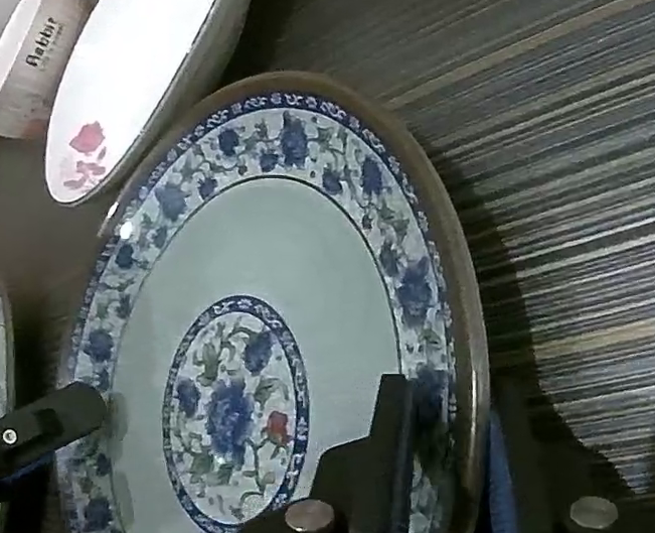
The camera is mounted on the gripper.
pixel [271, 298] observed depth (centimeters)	17.8
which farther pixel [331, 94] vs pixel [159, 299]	pixel [159, 299]
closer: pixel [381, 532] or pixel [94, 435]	pixel [381, 532]
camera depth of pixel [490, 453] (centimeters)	10.2
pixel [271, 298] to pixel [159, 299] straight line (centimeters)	6.1
